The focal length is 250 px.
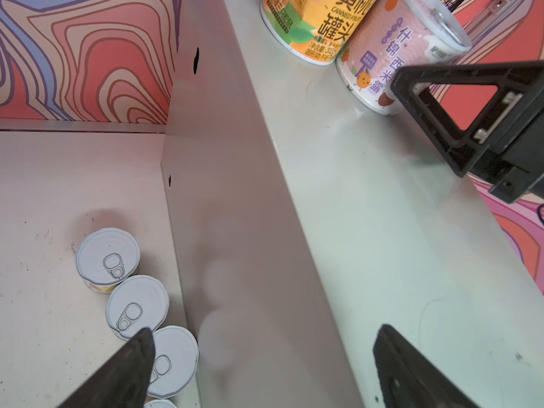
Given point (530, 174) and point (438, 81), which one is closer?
point (530, 174)

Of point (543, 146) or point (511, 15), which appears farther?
point (511, 15)

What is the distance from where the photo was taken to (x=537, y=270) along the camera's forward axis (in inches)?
23.27

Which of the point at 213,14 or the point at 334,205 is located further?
the point at 213,14

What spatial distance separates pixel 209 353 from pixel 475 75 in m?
0.34

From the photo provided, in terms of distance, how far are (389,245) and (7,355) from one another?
0.44 meters

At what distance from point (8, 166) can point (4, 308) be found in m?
0.20

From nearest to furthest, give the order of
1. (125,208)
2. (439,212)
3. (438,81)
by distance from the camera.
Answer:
(438,81)
(439,212)
(125,208)

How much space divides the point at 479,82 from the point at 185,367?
1.285 feet

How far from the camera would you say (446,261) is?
168mm

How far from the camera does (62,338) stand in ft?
1.04

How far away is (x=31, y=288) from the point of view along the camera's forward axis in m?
0.32

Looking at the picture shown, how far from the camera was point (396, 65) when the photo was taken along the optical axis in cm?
18.2

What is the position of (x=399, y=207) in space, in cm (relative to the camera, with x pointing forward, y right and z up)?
(16.9, 8.5, -0.2)

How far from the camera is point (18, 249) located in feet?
1.10

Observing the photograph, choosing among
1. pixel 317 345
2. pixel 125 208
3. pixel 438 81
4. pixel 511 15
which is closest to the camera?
pixel 317 345

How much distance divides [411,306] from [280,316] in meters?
0.07

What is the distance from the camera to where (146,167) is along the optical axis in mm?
466

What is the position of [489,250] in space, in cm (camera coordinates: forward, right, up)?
(20.0, 16.9, -3.4)

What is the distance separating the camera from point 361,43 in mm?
191

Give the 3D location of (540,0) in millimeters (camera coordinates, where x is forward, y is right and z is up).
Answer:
(538, 564, 401)

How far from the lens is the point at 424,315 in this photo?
0.14 meters

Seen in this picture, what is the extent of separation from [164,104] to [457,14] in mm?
688
